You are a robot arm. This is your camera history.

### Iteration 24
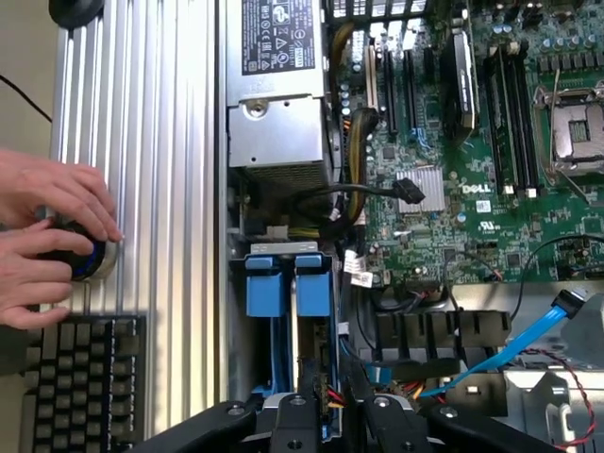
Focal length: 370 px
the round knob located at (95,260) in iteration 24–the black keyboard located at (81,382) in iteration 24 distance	12.7 centimetres
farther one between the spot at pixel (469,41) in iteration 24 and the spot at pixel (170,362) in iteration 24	the spot at pixel (170,362) in iteration 24

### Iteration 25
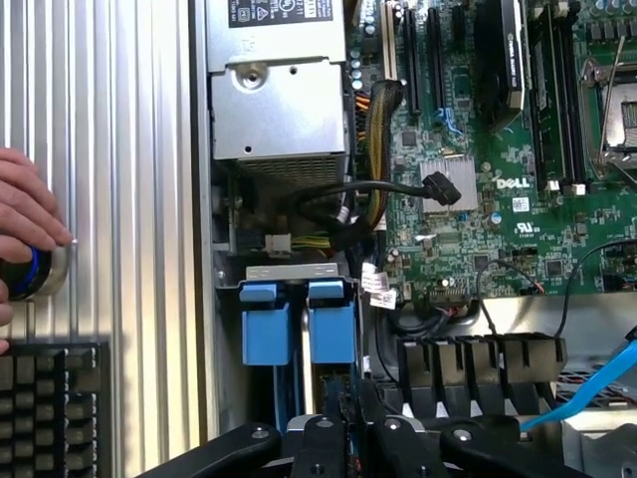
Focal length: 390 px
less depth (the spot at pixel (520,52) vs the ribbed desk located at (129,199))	the spot at pixel (520,52)
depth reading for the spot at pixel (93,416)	32.6 centimetres
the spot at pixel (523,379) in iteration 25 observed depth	24.2 centimetres

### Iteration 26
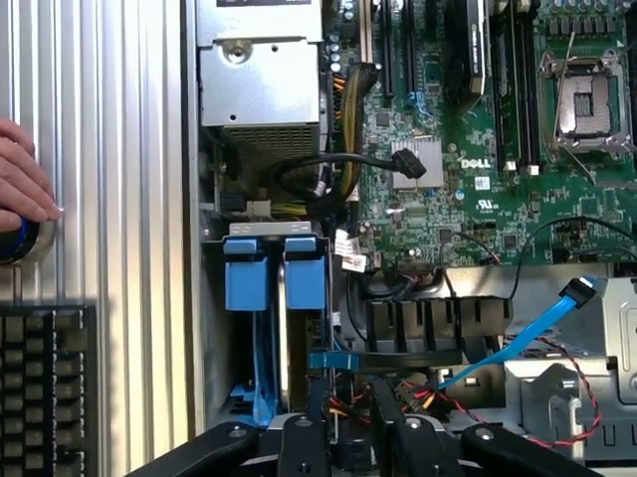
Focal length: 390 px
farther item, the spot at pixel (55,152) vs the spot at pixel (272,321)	the spot at pixel (55,152)

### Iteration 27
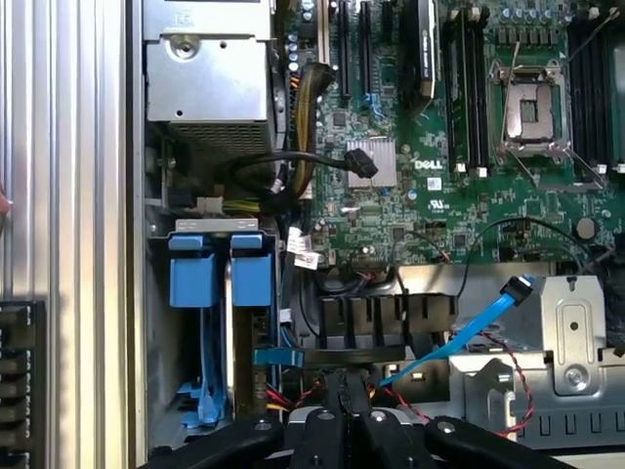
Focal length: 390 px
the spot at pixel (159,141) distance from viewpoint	22.3 centimetres
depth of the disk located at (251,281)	21.1 centimetres
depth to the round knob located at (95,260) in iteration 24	41.1 centimetres

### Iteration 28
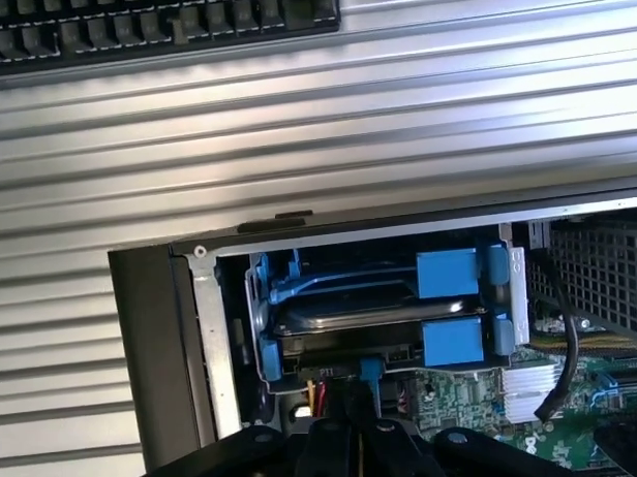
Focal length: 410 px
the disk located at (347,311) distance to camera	19.5 centimetres
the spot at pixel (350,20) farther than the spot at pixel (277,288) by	12.3 centimetres
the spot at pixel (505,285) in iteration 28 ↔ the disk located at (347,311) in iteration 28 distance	7.3 centimetres
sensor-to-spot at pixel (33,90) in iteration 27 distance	36.5 centimetres
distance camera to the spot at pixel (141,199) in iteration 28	34.2 centimetres
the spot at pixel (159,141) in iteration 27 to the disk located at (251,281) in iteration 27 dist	9.9 centimetres
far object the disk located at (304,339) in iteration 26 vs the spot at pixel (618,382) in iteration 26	the spot at pixel (618,382) in iteration 26
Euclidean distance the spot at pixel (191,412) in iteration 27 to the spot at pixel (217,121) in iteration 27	17.6 centimetres
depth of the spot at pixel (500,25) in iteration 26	34.1 centimetres
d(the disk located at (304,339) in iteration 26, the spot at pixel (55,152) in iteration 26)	32.9 centimetres
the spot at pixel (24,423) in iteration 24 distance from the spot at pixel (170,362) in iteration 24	15.6 centimetres
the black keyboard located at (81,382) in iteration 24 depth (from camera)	37.9 centimetres
